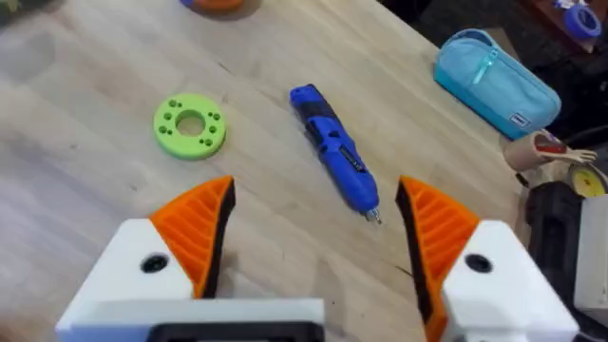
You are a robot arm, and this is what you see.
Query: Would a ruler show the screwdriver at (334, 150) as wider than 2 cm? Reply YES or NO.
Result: YES.
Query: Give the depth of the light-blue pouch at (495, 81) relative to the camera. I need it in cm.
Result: Approximately 60.4 cm.
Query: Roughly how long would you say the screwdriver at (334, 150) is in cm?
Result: Approximately 23.0 cm.
